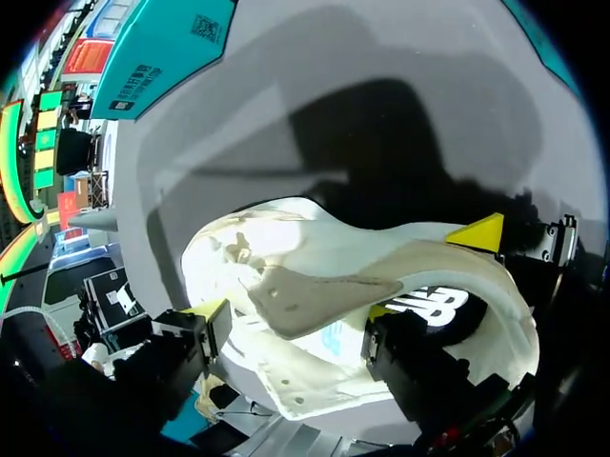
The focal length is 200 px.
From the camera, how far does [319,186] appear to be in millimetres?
162

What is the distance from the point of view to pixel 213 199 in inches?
8.78

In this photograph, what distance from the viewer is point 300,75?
14.6 cm

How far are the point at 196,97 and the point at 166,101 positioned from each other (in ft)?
0.376

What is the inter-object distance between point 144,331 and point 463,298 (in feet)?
6.971

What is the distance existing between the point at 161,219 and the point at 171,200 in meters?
0.059

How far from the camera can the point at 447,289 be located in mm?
94

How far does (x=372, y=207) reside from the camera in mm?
146

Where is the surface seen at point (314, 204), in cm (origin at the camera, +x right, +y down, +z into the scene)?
(1.3, -1.9, 16.0)

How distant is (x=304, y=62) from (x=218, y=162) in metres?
0.142

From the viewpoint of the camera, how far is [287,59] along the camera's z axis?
5.79 inches

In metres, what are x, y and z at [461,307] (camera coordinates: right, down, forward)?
(0.105, 0.051, 0.089)

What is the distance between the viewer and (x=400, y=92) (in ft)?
0.374

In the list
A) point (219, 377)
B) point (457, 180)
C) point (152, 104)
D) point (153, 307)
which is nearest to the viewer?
point (457, 180)

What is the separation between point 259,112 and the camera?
0.568ft

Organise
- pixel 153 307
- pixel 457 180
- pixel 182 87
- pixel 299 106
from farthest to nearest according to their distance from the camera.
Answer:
pixel 153 307, pixel 182 87, pixel 299 106, pixel 457 180

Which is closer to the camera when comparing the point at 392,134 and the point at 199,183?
the point at 392,134

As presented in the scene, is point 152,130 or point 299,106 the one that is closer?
point 299,106

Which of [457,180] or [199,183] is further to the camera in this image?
[199,183]

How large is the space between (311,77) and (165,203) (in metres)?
0.291

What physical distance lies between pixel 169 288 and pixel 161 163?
0.818 feet

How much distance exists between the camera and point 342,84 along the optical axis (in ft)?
0.436

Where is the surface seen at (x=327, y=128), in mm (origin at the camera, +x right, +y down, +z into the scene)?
(24, -81, 149)
